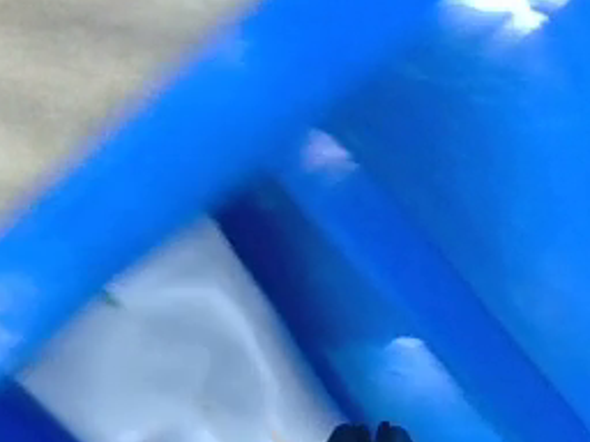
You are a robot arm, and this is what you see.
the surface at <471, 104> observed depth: 15.9 cm
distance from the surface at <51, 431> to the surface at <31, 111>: 5.9 cm
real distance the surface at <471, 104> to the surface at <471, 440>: 6.4 cm
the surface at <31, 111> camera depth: 16.5 cm
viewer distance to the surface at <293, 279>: 16.2 cm
